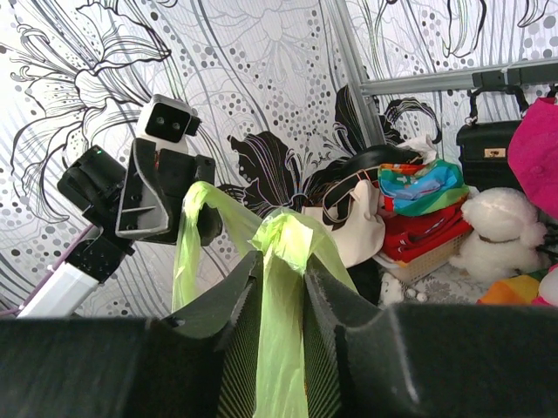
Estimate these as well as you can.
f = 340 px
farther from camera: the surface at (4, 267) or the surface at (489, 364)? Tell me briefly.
The surface at (4, 267) is further away.
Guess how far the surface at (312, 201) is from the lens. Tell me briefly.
Looks like 1021 mm.
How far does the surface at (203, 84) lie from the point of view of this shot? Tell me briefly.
Approximately 810 mm.
